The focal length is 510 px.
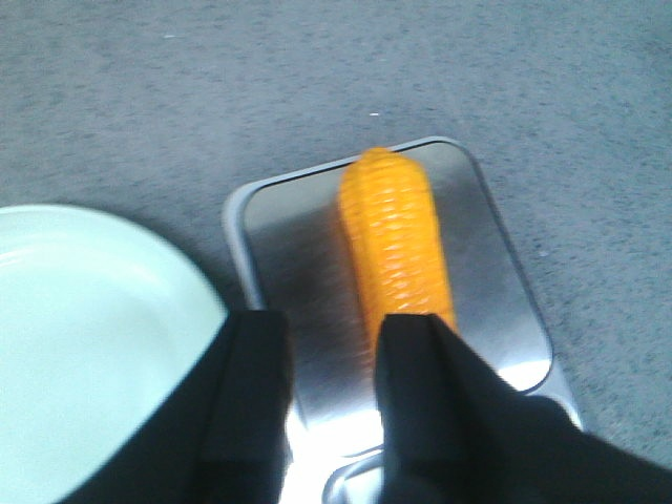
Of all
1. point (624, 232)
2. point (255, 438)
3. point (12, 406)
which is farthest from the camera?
point (624, 232)

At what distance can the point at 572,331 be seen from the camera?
1.006ft

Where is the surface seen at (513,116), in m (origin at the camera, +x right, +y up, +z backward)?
(0.116, 0.074, -0.340)

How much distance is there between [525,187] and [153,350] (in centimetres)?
23.9

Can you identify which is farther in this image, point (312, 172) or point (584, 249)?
point (584, 249)

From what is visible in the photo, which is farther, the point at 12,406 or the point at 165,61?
the point at 165,61

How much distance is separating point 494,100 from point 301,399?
225mm

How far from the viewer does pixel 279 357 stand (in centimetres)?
9.5

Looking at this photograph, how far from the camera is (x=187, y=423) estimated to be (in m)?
0.08

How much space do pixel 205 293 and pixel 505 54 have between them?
0.825 feet

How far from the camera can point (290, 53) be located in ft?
1.08

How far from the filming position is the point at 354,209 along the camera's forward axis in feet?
0.82

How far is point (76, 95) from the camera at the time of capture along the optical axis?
0.989 feet

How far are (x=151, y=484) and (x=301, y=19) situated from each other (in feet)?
1.05

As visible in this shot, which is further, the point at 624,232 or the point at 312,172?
the point at 624,232

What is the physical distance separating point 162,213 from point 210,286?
5.0cm

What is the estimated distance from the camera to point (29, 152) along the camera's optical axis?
288 millimetres

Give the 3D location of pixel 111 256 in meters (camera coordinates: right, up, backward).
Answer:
(-0.118, -0.015, -0.272)

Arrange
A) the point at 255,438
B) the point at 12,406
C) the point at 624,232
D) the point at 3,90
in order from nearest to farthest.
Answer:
the point at 255,438, the point at 12,406, the point at 3,90, the point at 624,232

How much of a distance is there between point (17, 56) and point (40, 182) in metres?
0.08

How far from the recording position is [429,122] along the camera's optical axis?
33.0cm

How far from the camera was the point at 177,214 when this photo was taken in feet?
0.95

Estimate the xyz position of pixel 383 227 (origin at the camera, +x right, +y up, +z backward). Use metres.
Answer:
(0.021, 0.001, -0.234)
